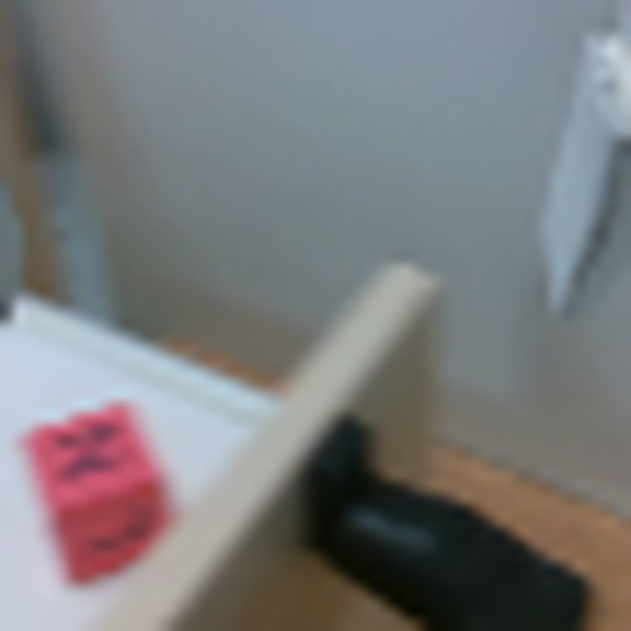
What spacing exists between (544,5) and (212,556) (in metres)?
0.193

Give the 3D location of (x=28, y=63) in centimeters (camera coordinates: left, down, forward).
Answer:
(12.1, -10.7, 50.6)

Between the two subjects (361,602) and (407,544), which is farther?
(361,602)

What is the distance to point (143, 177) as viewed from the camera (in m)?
0.506

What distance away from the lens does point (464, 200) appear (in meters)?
0.420

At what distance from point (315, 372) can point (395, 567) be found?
5.1 cm

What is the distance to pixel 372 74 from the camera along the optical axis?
0.410 m

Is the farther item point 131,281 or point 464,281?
point 131,281

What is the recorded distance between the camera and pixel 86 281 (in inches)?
21.83

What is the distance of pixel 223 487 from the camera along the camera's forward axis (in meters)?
0.282

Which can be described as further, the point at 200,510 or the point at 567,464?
the point at 567,464

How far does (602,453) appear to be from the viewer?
1.511 ft

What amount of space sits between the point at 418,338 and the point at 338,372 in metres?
0.036

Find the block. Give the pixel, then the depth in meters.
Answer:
(86, 476), 0.347 meters

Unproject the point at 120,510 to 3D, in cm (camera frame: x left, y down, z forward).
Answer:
(5.4, 5.5, 34.2)

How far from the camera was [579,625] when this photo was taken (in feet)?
0.916

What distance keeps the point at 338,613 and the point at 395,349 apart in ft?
0.277

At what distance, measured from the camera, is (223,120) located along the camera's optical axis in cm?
46.3
